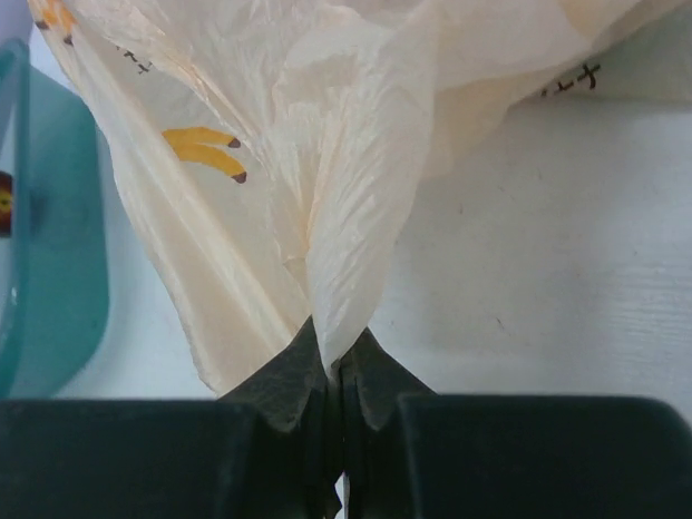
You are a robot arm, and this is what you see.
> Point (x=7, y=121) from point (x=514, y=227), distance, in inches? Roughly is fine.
approx. 23 inches
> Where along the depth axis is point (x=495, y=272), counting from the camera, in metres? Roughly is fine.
approx. 0.22 metres
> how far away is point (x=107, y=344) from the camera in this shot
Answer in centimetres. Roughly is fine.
approx. 40 centimetres
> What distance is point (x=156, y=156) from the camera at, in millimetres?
approx. 176 millimetres
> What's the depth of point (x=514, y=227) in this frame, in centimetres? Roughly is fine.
approx. 22 centimetres
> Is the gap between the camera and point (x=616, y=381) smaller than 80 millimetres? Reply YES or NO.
NO
